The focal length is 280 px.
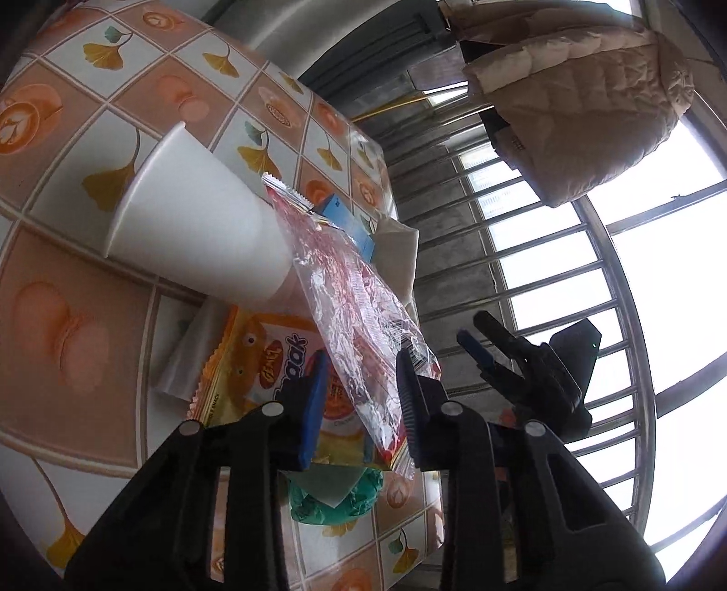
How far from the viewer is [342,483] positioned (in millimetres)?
131

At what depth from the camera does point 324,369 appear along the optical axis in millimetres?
106

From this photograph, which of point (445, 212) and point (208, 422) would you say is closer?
point (208, 422)

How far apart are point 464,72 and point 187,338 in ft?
2.88

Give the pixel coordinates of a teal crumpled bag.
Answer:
(338, 513)

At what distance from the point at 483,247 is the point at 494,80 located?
2.148 ft

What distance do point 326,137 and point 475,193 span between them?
91.8cm

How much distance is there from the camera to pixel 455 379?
40.58 inches

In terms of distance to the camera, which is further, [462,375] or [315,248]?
[462,375]

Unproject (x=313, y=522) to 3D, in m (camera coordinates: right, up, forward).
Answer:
(-0.030, -0.138, 0.121)

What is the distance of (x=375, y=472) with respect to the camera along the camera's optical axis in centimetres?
14.3

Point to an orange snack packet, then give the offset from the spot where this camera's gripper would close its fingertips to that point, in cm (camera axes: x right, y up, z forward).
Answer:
[255, 359], offset (-5.9, -0.3, 0.9)

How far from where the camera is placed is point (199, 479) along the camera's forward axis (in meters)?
0.05

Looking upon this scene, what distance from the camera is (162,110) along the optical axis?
0.446ft

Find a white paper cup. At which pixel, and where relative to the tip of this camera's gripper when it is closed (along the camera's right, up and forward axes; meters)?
[191,227], offset (-0.067, 0.059, -0.038)

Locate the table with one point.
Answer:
[68,318]

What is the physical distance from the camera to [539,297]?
2.764 ft

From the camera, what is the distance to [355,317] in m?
0.15

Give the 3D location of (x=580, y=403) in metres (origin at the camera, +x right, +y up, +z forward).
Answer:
(0.202, -0.106, 0.186)

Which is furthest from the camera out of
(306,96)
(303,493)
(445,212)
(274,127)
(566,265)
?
(445,212)

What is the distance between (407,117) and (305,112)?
1354 mm
